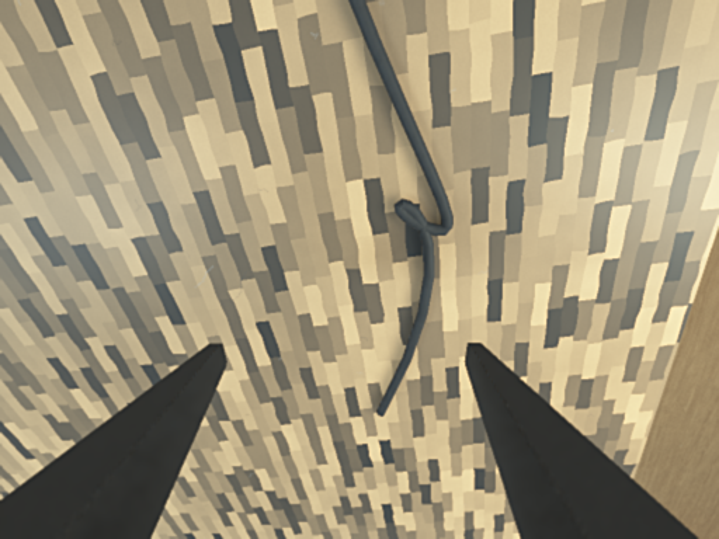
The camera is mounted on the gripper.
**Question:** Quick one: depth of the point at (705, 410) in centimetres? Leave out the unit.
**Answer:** 137.5

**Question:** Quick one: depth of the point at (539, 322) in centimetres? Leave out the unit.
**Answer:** 21.8

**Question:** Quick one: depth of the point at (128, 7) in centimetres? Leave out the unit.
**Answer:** 14.8

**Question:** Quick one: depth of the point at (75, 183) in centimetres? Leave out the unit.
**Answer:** 18.4

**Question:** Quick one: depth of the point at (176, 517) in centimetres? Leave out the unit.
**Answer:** 33.1

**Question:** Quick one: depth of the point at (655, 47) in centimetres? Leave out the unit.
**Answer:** 15.0

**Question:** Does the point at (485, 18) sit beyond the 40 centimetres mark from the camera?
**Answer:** nope

